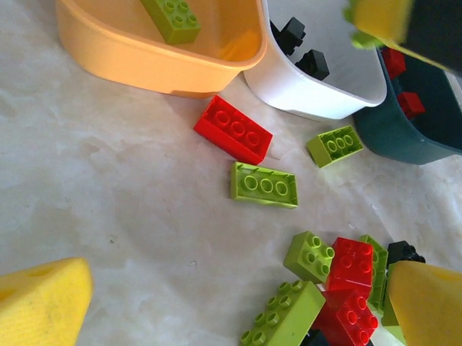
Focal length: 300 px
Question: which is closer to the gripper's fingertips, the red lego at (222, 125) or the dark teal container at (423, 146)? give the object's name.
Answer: red lego

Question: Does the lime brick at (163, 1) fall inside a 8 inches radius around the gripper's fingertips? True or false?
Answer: false

